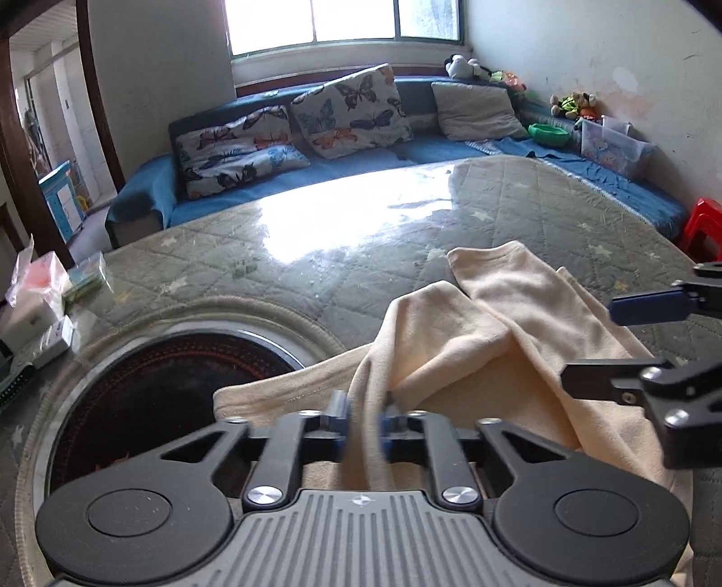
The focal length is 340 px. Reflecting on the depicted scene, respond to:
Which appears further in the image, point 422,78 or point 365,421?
point 422,78

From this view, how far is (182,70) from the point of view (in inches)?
48.91

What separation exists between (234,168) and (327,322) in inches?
54.63

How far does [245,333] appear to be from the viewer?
243 millimetres

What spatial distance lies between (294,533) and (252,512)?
0.011 m

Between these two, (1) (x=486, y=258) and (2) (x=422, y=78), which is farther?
(2) (x=422, y=78)

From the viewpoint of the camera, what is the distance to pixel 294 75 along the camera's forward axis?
5.742 feet

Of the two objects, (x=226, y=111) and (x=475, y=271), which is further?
(x=226, y=111)

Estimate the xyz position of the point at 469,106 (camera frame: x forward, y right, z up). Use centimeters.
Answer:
(169.9, 65.6, 129.7)

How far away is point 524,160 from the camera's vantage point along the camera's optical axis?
1.646ft

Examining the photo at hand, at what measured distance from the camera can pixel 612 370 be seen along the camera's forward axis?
109 millimetres

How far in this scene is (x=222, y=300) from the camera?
27.2 centimetres

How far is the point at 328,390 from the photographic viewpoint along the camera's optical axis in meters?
0.194

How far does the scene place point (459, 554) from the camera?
4.5 centimetres

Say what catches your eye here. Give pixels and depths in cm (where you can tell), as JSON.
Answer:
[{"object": "red stool", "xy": [701, 225]}, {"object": "crumpled cream garment", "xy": [488, 343], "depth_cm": 19.0}, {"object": "quilted table", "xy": [315, 253], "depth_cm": 31.0}, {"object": "round black heater", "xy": [162, 393], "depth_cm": 20.6}]

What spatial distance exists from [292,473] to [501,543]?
48 mm

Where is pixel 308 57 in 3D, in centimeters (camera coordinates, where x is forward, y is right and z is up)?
(188.1, -39.6, 189.5)
